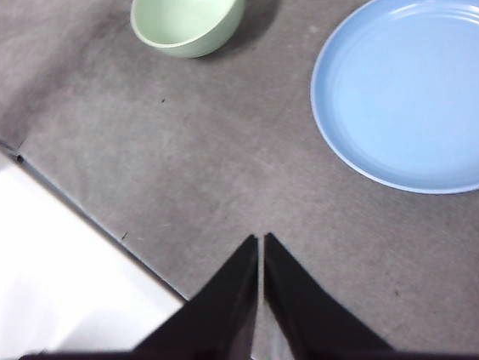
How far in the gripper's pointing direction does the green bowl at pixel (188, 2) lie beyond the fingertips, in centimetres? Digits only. 41.0
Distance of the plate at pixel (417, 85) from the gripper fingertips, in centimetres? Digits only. 28.3
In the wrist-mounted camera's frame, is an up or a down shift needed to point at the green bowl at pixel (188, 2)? up
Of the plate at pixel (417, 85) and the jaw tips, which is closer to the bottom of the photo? the jaw tips
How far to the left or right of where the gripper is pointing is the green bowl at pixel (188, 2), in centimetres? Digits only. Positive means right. -8.7
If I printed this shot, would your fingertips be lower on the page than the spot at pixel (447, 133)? yes
